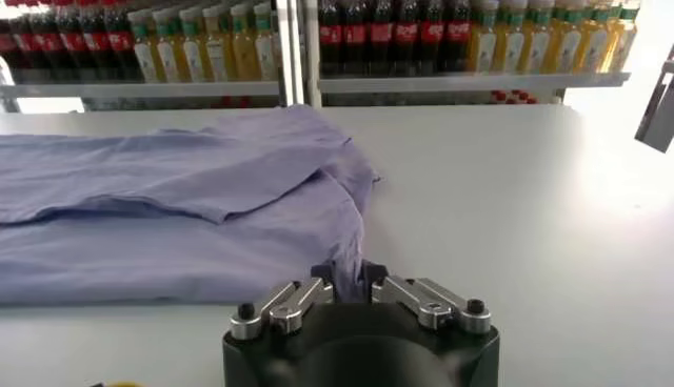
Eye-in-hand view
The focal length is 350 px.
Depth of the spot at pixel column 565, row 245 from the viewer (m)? 0.264 m.
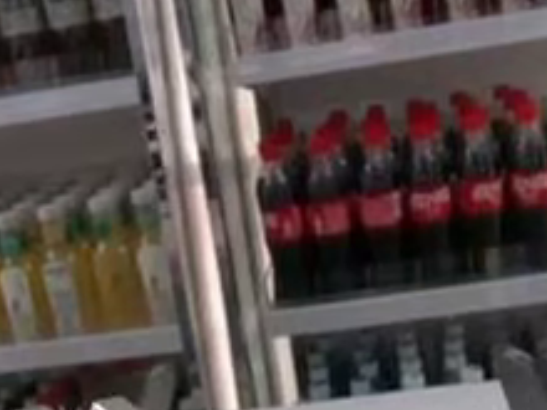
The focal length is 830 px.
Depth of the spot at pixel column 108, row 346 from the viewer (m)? 1.203 m.
